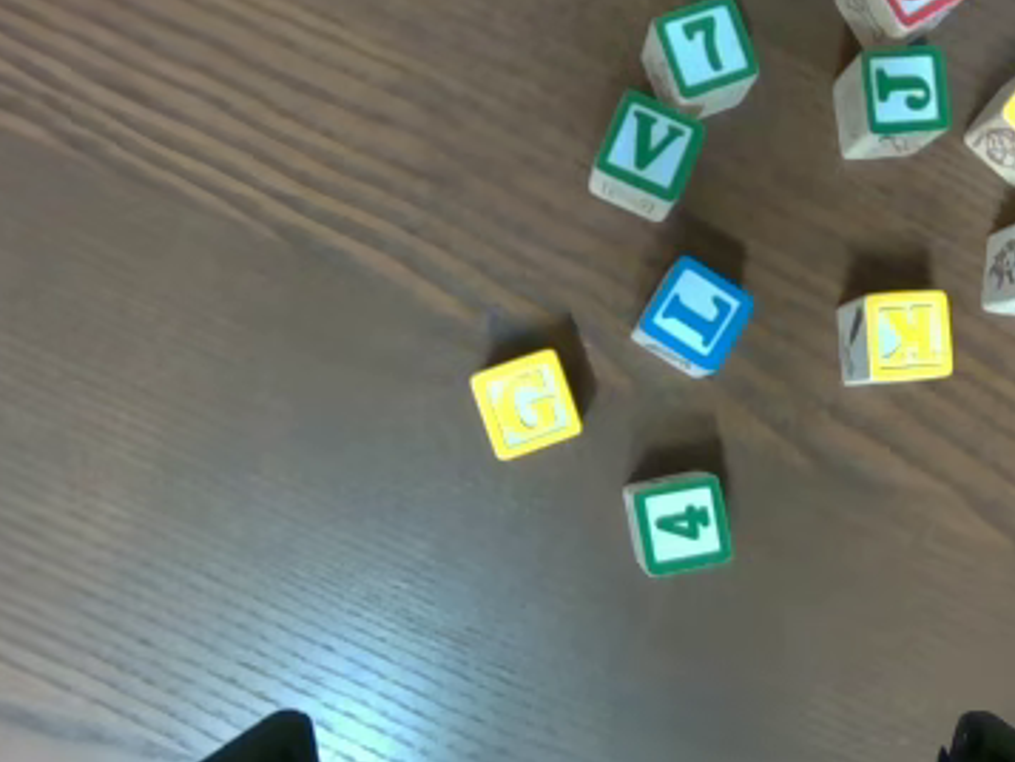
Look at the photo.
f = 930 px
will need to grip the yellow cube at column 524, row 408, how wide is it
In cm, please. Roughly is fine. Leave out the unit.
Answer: 3
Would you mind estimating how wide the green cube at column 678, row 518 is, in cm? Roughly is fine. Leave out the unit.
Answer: 3
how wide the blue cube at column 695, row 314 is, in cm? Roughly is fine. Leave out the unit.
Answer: 3
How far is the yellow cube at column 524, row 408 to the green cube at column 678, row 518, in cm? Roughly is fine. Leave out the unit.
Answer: 6
